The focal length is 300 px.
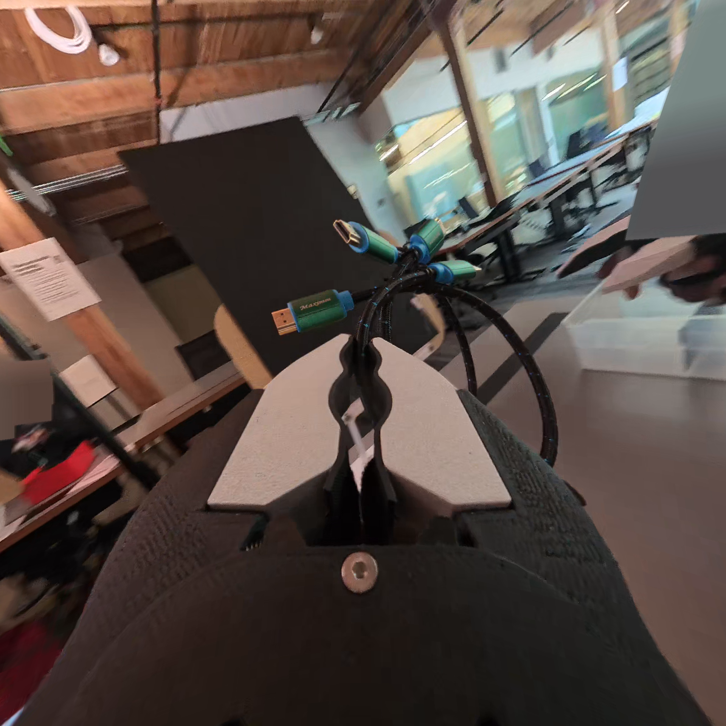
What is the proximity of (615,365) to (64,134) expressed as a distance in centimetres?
531.9

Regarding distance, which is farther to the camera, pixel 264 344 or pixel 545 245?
pixel 545 245

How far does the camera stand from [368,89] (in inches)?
188.19

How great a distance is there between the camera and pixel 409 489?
2.65 inches

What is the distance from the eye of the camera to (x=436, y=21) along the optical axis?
366.2cm

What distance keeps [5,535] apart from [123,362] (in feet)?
4.092

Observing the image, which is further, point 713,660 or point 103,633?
point 713,660

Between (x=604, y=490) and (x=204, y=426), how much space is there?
1.590 meters

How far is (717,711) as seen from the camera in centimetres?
19.9

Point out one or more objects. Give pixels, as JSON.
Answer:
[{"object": "clear plastic box", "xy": [644, 334]}]

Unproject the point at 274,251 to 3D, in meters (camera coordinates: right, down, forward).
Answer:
(-0.128, -0.162, 0.441)

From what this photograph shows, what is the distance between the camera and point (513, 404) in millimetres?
549

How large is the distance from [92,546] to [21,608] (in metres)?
0.735

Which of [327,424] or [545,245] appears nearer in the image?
[327,424]

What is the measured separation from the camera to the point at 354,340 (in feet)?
0.429

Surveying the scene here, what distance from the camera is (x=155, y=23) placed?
7.091 feet

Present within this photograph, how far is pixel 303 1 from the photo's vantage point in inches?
125.90

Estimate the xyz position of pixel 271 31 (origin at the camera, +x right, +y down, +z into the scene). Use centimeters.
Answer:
(-102.2, -369.3, 339.4)
